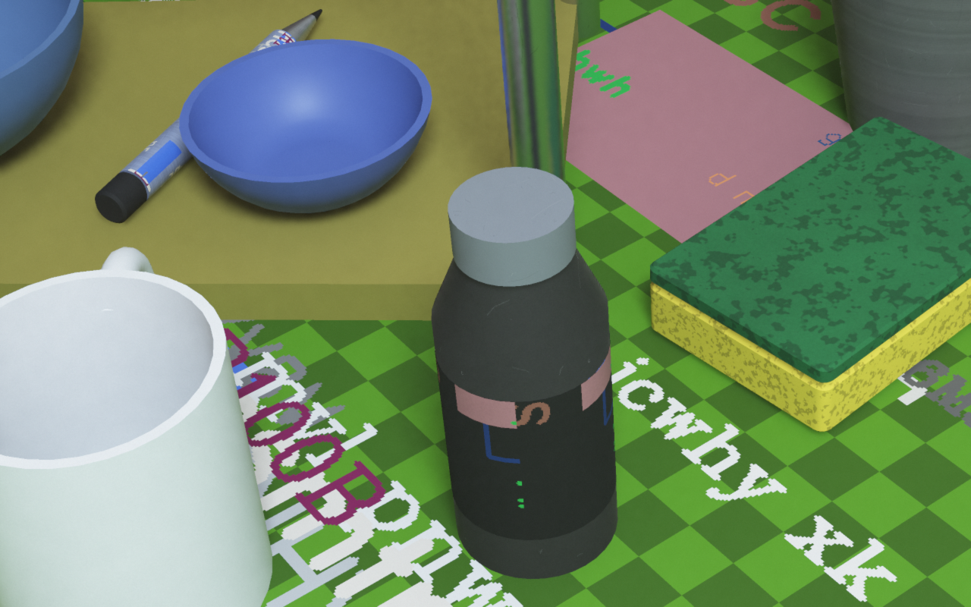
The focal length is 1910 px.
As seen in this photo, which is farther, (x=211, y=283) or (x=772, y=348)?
(x=211, y=283)

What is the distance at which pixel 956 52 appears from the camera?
1.948 ft

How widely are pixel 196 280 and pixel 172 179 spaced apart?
0.056 meters

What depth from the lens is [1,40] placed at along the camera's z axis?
2.239 ft

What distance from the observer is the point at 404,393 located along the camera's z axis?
0.563 meters

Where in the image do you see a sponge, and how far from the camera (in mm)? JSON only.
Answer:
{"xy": [828, 275], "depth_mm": 551}

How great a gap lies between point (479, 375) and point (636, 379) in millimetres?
110

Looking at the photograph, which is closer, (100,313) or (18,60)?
(100,313)

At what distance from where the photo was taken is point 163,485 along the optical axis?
451 millimetres

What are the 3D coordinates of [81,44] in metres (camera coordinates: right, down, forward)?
(-0.149, -0.095, 0.702)

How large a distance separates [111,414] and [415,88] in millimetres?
161

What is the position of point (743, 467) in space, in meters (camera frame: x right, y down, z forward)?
(0.072, 0.045, 0.529)

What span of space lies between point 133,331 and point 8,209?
0.144 m

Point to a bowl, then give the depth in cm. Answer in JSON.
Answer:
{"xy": [307, 123], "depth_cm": 64.0}

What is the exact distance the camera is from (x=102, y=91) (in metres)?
0.676

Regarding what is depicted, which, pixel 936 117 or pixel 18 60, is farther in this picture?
pixel 18 60

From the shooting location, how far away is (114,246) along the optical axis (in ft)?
1.987

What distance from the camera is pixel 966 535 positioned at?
0.504 meters

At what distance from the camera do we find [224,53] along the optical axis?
69.0 centimetres
